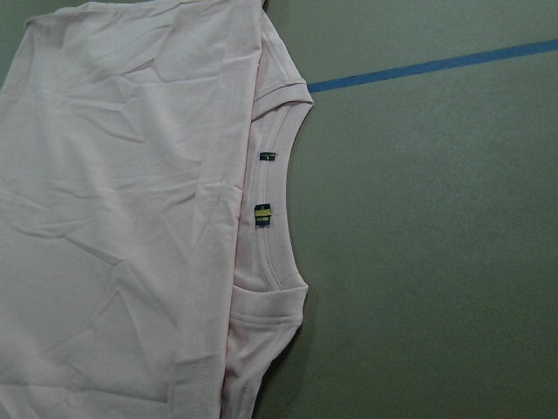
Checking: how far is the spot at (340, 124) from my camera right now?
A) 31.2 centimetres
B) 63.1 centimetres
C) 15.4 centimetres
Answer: A
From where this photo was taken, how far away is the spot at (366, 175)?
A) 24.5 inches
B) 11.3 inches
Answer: B
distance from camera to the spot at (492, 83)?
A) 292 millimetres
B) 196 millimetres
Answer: A
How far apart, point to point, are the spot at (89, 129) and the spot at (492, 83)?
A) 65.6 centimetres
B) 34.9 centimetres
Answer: B
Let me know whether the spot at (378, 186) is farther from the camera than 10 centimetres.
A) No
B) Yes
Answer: B
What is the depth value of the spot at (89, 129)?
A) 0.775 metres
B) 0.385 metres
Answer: B
